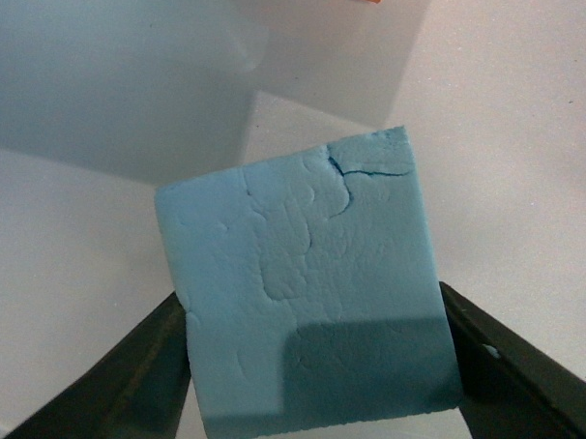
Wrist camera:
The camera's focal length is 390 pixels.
What planar move lines the claw up with the creased sky-blue foam cube at (306, 265), no forward motion? (in inches) -> 0.1 inches to the left, then 0.6 inches up
